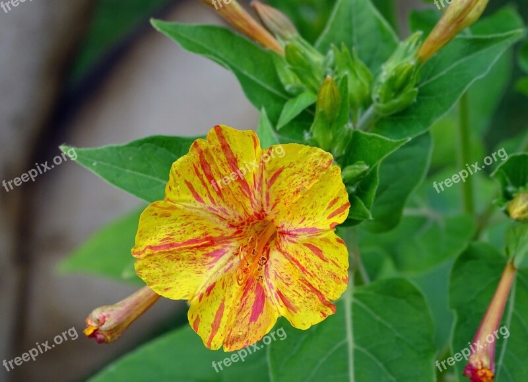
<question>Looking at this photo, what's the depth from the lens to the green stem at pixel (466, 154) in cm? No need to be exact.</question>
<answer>17 cm.</answer>
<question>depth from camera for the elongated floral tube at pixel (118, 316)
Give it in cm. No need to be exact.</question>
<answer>13 cm.</answer>
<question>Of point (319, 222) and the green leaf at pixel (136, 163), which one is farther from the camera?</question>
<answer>The green leaf at pixel (136, 163).</answer>
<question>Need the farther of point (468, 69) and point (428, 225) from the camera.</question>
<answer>Point (428, 225).</answer>
